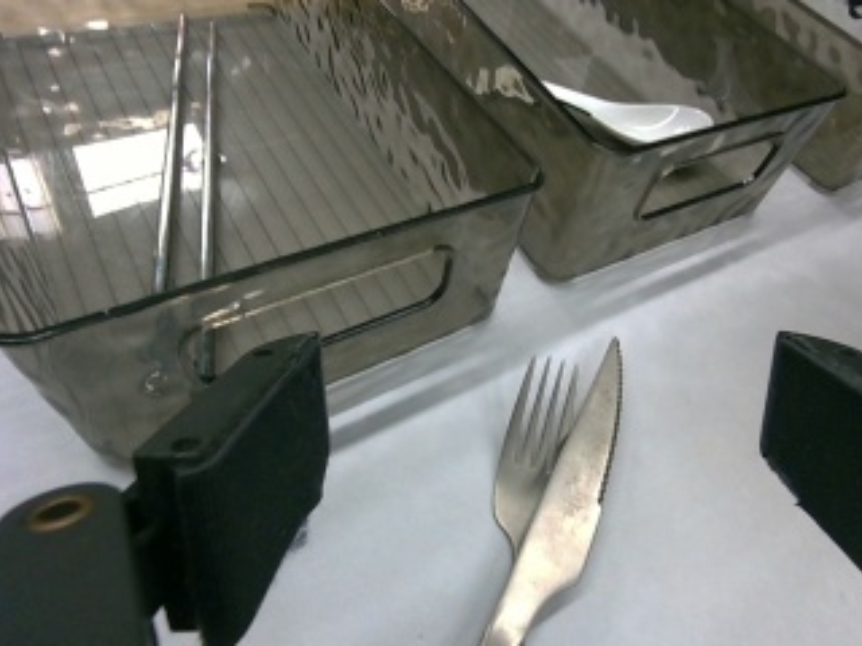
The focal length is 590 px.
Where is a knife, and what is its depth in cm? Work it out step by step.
Position in the image: (561, 531)
Opposite edges: (544, 490), (599, 513)
Span in pixels = √((599 − 544)² + (513 − 490)²) = 60 px
Physical span ≈ 1.9 cm
Distance = focal length × physical span ÷ span in pixels = 590 × 1.9 ÷ 60 = 18.7 cm
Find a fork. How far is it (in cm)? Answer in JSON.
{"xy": [537, 432], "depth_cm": 21.9}
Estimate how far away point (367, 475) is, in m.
0.20
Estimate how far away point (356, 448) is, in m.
0.20
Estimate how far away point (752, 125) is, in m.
0.24
